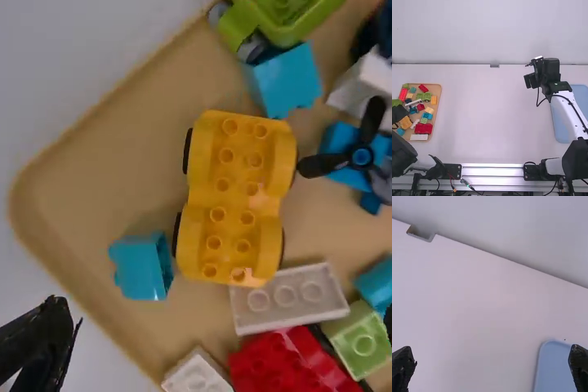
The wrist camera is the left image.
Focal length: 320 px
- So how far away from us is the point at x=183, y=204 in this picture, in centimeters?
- I'd estimate 20.3 cm.
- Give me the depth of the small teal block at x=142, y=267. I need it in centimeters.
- It's 18.1 cm away.
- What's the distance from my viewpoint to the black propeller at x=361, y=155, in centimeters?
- 16.9 cm.
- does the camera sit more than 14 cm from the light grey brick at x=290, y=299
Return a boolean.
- True
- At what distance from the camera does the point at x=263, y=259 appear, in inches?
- Its depth is about 6.3 in.
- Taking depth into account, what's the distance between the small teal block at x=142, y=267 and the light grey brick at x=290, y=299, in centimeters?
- Roughly 8.9 cm.
